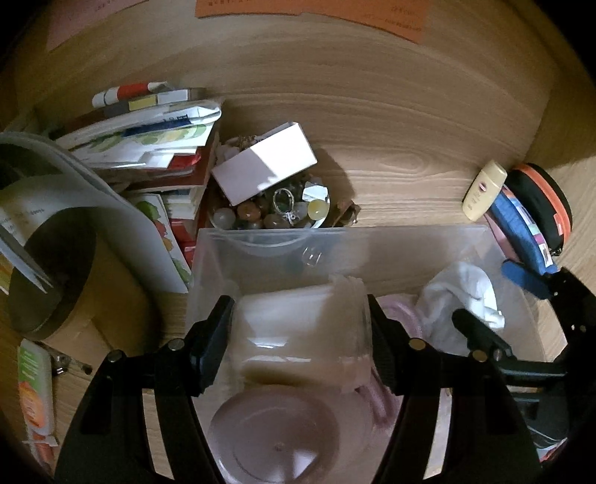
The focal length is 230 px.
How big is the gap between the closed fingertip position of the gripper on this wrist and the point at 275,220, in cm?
6.5

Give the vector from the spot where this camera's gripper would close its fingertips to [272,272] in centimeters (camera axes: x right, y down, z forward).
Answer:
(-2.1, -1.0, 5.0)

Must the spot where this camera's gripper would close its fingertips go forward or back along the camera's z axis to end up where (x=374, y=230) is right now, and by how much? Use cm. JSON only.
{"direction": "forward", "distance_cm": 2.0}

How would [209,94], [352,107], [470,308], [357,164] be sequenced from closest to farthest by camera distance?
[470,308], [209,94], [352,107], [357,164]

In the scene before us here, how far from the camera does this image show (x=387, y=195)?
288 millimetres

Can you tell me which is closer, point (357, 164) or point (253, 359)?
point (253, 359)

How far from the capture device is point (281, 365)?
0.087 metres

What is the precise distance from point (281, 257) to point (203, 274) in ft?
0.202

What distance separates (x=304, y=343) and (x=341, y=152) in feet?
0.668

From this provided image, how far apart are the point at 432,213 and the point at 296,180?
0.213 m

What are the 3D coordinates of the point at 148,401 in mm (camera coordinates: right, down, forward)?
(-120, 128, 119)

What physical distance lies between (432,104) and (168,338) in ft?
1.151

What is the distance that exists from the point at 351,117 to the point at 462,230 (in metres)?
0.151

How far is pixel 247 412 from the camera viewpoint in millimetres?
72

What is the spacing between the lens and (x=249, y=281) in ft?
0.603

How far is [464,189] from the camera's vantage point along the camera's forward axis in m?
0.297

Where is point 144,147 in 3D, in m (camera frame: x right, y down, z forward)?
(-0.078, -0.047, 0.090)

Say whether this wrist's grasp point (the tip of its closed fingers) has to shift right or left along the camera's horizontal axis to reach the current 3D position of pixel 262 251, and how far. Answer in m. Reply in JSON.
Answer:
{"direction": "left", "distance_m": 0.025}

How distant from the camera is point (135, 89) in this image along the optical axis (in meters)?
0.121

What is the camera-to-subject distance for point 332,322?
0.296ft

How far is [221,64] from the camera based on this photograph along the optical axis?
14.2 centimetres

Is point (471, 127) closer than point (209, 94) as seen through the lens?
No

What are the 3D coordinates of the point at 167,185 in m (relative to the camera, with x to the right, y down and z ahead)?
(-0.073, -0.031, 0.109)

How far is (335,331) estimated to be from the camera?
89 millimetres

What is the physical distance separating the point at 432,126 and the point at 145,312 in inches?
13.39

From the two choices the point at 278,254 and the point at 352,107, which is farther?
the point at 352,107

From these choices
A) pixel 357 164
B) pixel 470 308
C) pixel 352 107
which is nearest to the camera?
pixel 470 308
